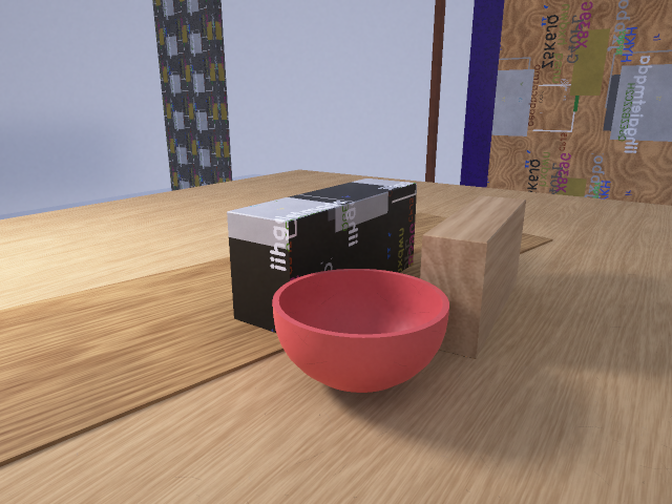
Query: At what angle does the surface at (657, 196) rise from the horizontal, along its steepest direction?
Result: approximately 90 degrees
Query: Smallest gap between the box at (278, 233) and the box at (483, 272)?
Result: approximately 63 mm
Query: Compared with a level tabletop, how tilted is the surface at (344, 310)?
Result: approximately 63 degrees
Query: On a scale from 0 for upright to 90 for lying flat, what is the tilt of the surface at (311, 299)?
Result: approximately 12 degrees
